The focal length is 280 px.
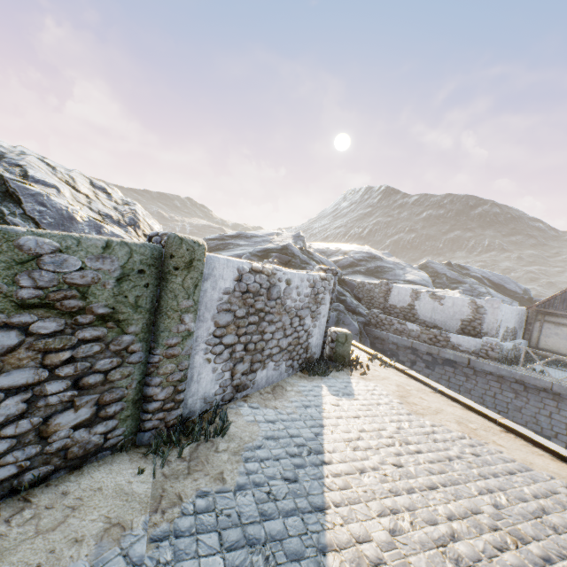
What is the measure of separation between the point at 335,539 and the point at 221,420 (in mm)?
2681

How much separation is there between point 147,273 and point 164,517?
2950 mm

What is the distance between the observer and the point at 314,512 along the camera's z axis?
361cm

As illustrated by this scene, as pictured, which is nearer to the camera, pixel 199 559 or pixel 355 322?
pixel 199 559

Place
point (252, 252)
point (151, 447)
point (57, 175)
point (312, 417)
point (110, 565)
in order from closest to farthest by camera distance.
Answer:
1. point (110, 565)
2. point (151, 447)
3. point (312, 417)
4. point (57, 175)
5. point (252, 252)

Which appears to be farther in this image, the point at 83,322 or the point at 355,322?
the point at 355,322

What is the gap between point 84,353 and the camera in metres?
3.50

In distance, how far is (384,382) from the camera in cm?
880

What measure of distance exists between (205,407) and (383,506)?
330 cm

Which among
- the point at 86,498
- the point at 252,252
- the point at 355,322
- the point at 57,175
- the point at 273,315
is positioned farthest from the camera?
the point at 252,252

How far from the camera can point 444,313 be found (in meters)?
16.7

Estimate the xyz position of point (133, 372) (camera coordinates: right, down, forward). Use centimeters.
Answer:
(-215, 127, 406)

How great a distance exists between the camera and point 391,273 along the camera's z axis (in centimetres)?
3028

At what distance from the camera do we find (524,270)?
73000 millimetres

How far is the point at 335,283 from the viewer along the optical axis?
30.8 feet

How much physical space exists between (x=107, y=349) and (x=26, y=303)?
107 cm

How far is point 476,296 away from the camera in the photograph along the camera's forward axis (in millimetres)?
31922

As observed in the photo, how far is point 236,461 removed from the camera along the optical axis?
4293 mm

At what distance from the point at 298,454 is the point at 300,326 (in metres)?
3.74

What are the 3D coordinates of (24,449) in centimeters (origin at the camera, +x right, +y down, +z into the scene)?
(-290, 186, 317)

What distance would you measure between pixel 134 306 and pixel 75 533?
246cm

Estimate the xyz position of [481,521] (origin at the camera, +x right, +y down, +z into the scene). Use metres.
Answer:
(2.74, 3.30, 3.93)

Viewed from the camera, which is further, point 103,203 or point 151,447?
point 103,203
